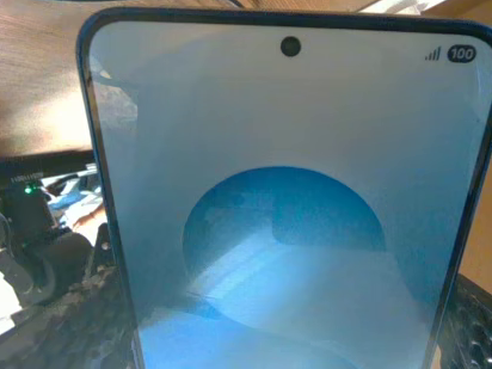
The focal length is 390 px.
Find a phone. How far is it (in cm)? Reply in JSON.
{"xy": [295, 128], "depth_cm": 7.3}
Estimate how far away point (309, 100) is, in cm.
7.1
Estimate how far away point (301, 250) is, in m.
0.083
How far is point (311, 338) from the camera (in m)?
0.094
